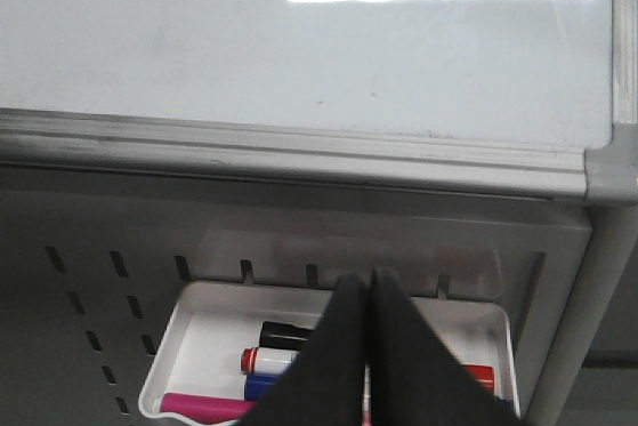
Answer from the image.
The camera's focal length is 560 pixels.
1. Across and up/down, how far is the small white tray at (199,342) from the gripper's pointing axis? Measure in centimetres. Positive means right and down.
(-10.1, 14.8)
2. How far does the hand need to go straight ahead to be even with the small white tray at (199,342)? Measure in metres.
0.181
